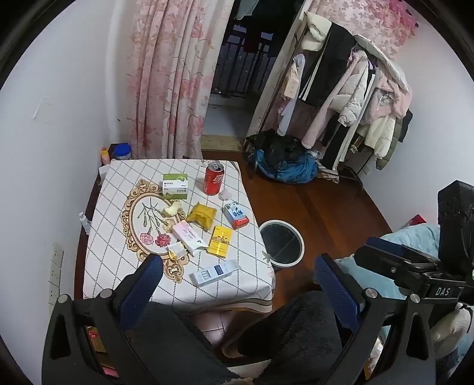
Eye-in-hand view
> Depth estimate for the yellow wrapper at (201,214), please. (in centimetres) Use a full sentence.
The yellow wrapper at (201,214) is at a depth of 53.8 cm.
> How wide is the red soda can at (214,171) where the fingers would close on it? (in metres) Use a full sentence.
A gripper closing on the red soda can at (214,171) needs an opening of about 0.060 m.
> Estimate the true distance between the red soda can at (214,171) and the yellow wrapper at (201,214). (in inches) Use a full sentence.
A string stretched from the red soda can at (214,171) to the yellow wrapper at (201,214) would measure 5.5 in.
